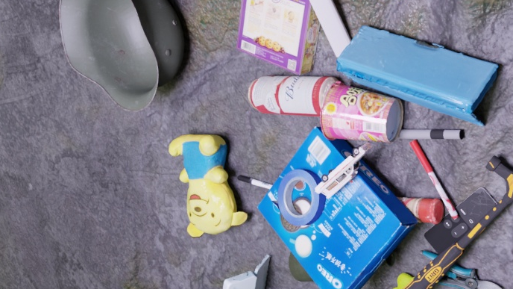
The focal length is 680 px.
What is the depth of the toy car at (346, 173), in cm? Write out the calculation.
Opposite edges: (317, 193), (371, 144)
Actual span ≈ 11.5 cm
Apparent span = sqrt((371 - 317)^2 + (193 - 144)^2) = 73 px
Distance = focal length * actual span / apparent span = 680 * 11.5 / 73 = 107.1 cm
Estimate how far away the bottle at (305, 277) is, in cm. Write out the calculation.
Opposite edges: (288, 263), (392, 265)
Actual span ≈ 18.7 cm
Apparent span = sqrt((392 - 288)^2 + (265 - 263)^2) = 104 px
Distance = focal length * actual span / apparent span = 680 * 18.7 / 104 = 122.3 cm
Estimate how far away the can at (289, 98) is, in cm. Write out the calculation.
Opposite edges: (252, 81), (340, 83)
Actual span ≈ 15.1 cm
Apparent span = sqrt((340 - 252)^2 + (83 - 81)^2) = 88 px
Distance = focal length * actual span / apparent span = 680 * 15.1 / 88 = 116.7 cm
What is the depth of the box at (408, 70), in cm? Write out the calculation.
Opposite edges: (345, 47), (486, 92)
Actual span ≈ 22.6 cm
Apparent span = sqrt((486 - 345)^2 + (92 - 47)^2) = 148 px
Distance = focal length * actual span / apparent span = 680 * 22.6 / 148 = 103.8 cm
